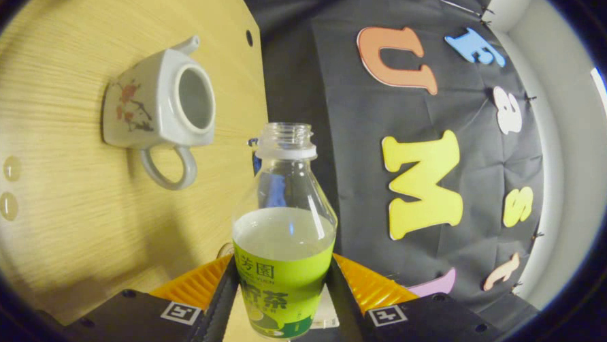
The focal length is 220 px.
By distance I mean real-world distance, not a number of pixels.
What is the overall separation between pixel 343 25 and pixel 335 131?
0.49 meters

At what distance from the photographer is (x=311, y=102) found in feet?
2.08

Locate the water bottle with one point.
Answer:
[284,238]

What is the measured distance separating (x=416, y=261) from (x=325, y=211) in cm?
71.5

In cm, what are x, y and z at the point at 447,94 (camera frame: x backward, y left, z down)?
(-65.7, -56.2, -32.1)

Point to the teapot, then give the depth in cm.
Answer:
(159, 105), 7.3 cm

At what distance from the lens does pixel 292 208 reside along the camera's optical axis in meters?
0.10

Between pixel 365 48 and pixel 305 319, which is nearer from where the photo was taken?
pixel 305 319

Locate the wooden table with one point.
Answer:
[54,217]

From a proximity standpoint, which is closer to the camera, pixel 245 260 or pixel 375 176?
pixel 245 260

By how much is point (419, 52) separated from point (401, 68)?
0.524 feet

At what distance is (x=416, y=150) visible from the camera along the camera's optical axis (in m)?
0.64

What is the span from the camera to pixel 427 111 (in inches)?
25.51

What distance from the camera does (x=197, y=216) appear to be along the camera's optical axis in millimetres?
189

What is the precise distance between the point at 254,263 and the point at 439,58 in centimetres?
100.8

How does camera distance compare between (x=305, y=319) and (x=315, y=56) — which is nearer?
(x=305, y=319)

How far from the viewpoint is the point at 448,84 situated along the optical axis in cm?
65.9

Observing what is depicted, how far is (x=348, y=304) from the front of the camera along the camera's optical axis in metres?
0.08

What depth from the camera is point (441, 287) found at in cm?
58.4

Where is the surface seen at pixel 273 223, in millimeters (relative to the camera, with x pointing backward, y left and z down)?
(-98, 14, 28)
